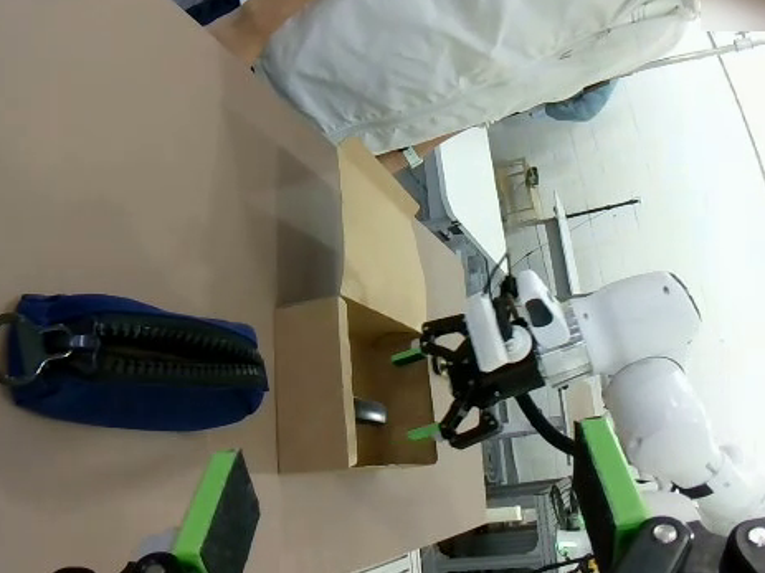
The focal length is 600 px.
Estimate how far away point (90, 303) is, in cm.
35.6
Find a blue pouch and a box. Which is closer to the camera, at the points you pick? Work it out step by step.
Blue pouch: pixel (95, 359), depth ~ 31.6 cm
Box: pixel (337, 342), depth ~ 60.4 cm
Comparison: 31.6 < 60.4
Closer to the camera: blue pouch
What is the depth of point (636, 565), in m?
0.089
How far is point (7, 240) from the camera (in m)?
0.350
